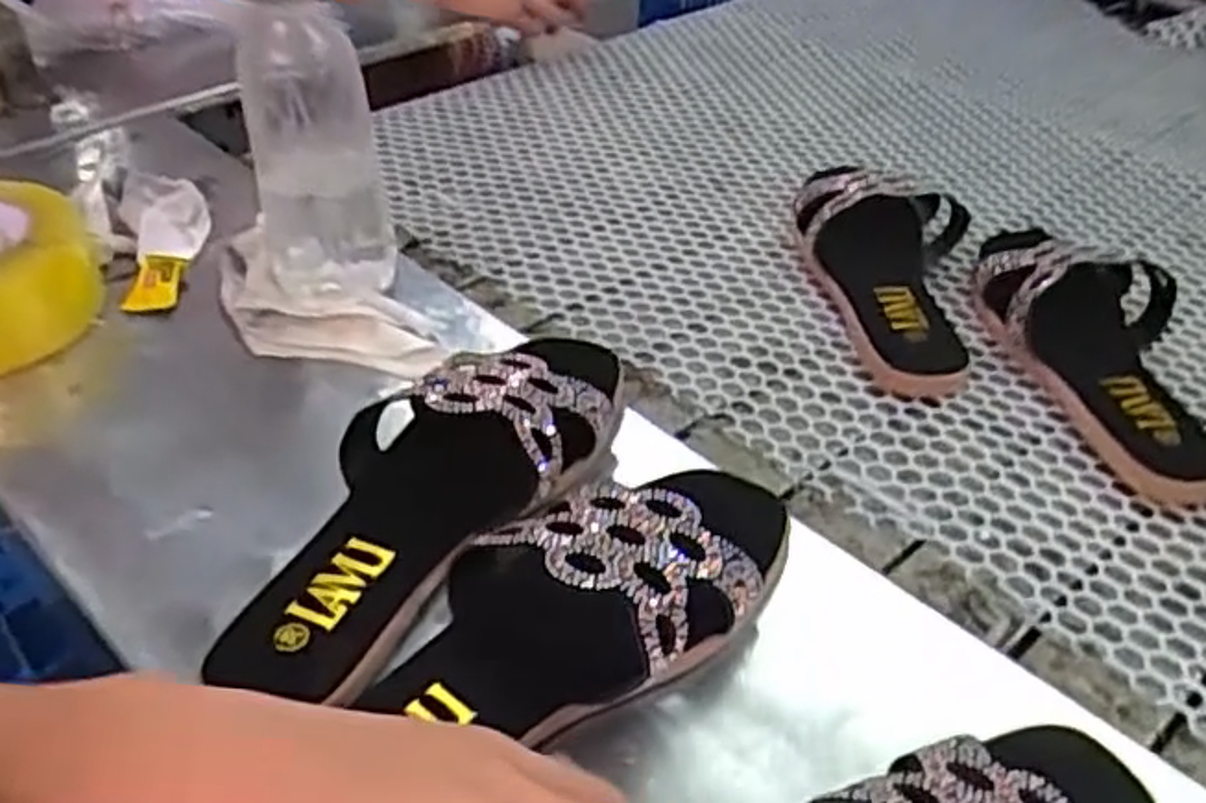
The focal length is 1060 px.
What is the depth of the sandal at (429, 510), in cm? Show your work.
Endpoints: (212, 686), (582, 340)
Real size ≈ 21.2 cm
Apparent size = √((582 - 212)² + (686 - 340)²) = 507 px
Depth = focal length × real size / apparent size = 1060 × 21.2 / 507 = 44.3 cm
